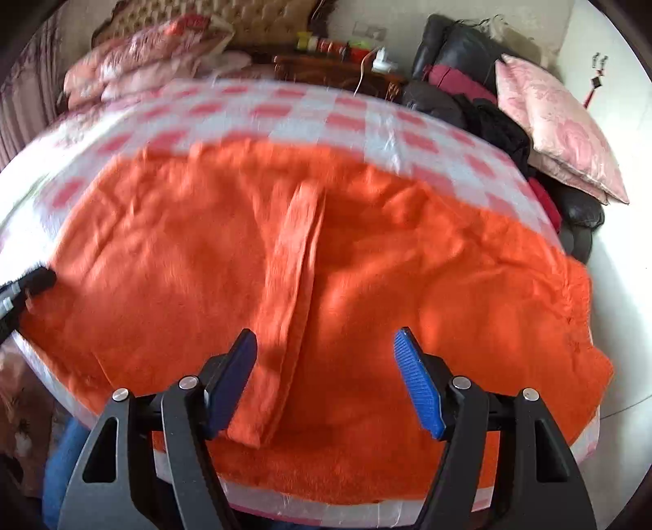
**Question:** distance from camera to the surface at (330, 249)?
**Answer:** 16.6 cm

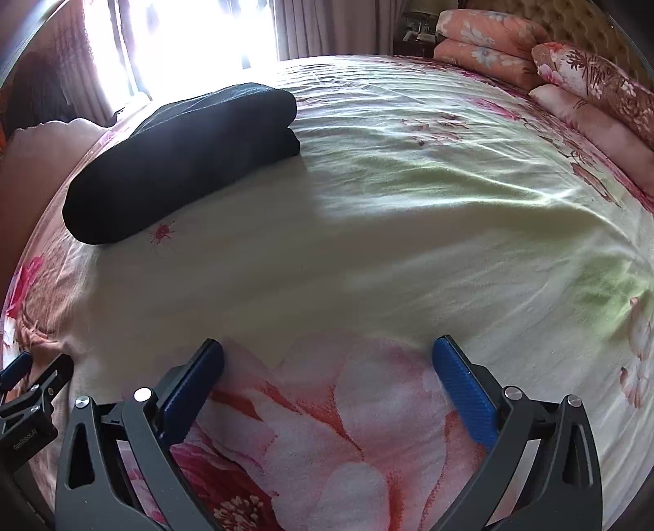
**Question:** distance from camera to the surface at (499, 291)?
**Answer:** 12.1 cm

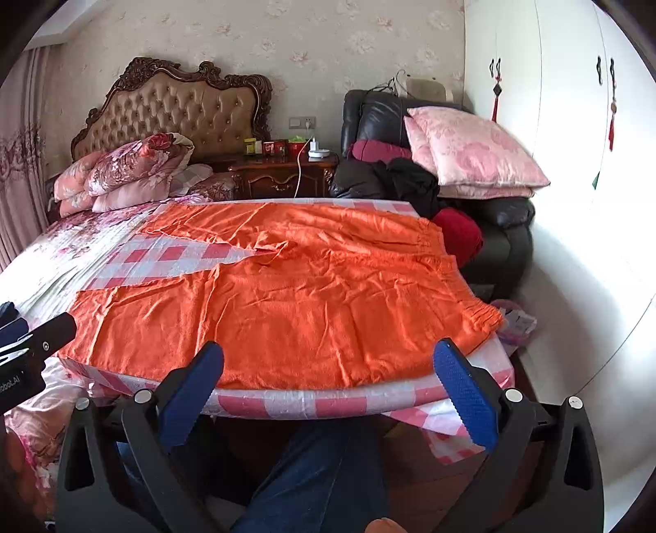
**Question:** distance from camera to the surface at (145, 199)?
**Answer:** 111.0 cm

